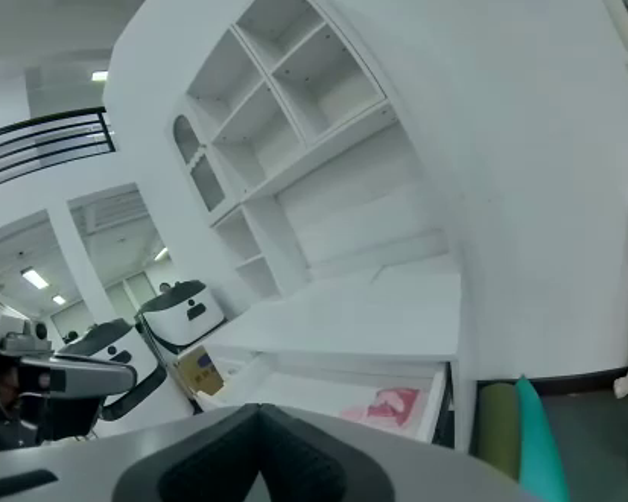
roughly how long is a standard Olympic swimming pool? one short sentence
An Olympic swimming pool is 50 metres long.
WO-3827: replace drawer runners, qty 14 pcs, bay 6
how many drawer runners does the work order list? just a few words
14 pcs
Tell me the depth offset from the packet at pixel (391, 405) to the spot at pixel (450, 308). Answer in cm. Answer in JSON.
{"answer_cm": 9.1}
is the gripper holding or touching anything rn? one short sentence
The gripper doesn't appear to be holding or touching anything.
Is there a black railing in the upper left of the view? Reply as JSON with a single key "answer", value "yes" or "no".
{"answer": "yes"}
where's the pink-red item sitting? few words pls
in the open white drawer
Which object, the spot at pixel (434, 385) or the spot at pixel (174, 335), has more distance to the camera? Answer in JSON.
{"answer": "spot at pixel (174, 335)"}
